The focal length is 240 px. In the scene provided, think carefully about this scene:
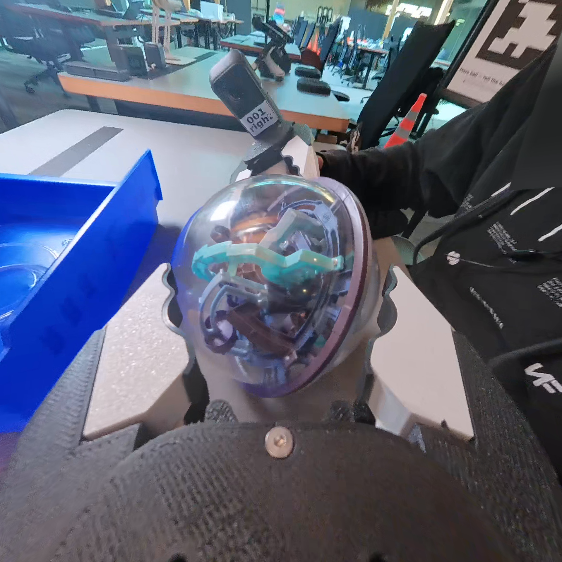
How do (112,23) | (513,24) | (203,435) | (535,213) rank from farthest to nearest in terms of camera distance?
1. (112,23)
2. (513,24)
3. (535,213)
4. (203,435)

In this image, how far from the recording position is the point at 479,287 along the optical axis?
0.25m

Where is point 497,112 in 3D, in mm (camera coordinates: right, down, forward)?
(268, -209, 292)

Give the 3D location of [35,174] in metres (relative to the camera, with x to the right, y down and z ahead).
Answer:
(-0.411, -0.179, 0.395)

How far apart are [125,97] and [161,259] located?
59.5 centimetres

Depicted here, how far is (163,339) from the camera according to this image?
79 millimetres

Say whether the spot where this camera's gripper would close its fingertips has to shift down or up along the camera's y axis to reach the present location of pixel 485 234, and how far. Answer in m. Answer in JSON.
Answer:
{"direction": "up", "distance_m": 0.036}

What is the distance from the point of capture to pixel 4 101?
0.52m

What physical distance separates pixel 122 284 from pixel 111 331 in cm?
19.9

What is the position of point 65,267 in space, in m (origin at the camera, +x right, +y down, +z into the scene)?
(-0.142, -0.009, 0.155)

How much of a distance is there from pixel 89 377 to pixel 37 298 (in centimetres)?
11.0

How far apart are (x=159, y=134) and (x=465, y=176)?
64.3 cm

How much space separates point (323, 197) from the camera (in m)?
0.15

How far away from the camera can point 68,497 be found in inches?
1.79

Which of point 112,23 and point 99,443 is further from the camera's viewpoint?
point 112,23

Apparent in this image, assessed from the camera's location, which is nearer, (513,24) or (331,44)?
(513,24)

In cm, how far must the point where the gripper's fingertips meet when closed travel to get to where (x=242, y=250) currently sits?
3.2

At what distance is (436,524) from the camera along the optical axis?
40mm

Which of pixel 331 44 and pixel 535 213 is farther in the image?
pixel 331 44

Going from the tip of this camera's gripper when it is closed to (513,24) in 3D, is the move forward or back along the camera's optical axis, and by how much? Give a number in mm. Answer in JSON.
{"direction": "forward", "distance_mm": 363}

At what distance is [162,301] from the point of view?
0.10 metres

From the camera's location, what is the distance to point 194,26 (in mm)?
4356

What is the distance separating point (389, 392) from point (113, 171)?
0.55m

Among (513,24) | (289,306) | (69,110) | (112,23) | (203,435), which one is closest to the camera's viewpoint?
(203,435)

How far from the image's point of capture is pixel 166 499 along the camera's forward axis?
0.04 meters

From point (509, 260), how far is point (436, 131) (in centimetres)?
26.5

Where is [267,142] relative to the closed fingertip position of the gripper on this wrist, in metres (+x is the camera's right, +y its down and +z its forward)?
(-0.016, -0.152, 0.131)
